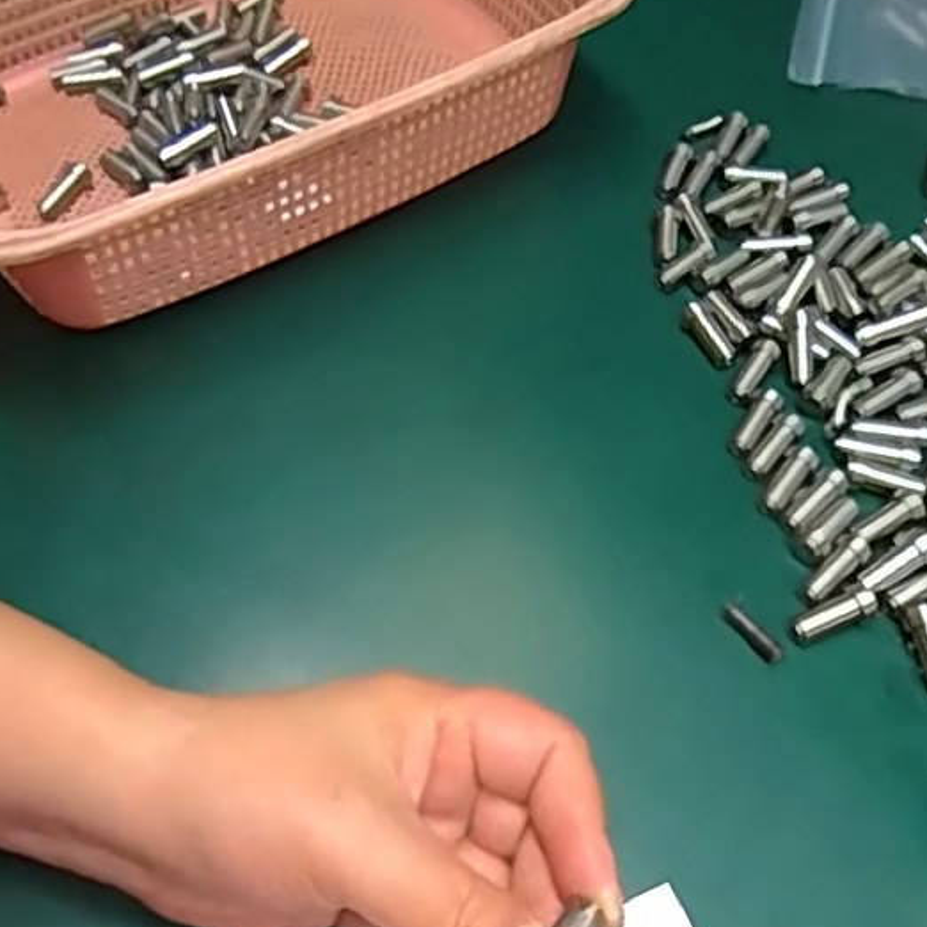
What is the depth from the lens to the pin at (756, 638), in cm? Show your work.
Opposite edges: (723, 605), (780, 662)
Real size across the line of sight ≈ 2.5 cm
Apparent size = √((780 − 723)² + (662 − 605)²) = 81 px
Focal length ≈ 1010 px
Depth = focal length × real size / apparent size = 1010 × 2.5 / 81 = 31.2 cm
